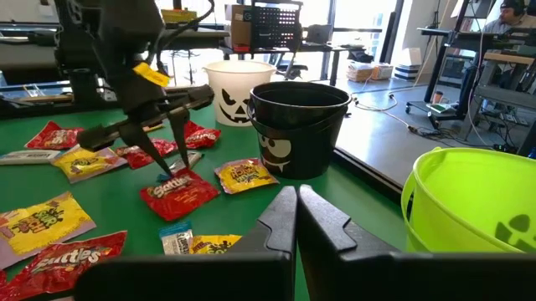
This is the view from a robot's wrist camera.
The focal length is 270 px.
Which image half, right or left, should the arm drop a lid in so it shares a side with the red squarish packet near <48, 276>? Left.
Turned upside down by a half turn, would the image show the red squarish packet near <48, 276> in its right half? Yes.
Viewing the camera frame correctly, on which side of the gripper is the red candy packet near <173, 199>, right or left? Left.
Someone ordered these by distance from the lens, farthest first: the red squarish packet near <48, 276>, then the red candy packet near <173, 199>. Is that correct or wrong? Wrong.
